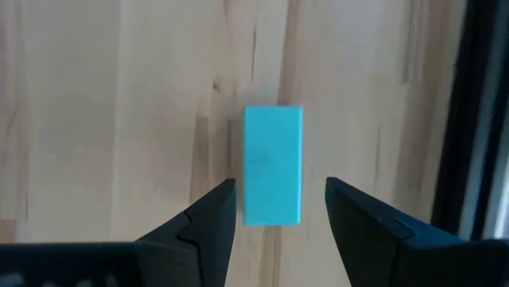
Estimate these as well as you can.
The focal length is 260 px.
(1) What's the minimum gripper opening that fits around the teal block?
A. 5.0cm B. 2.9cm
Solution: B
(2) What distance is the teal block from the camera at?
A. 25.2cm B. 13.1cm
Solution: B
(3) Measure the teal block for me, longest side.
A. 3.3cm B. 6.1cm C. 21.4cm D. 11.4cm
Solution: B
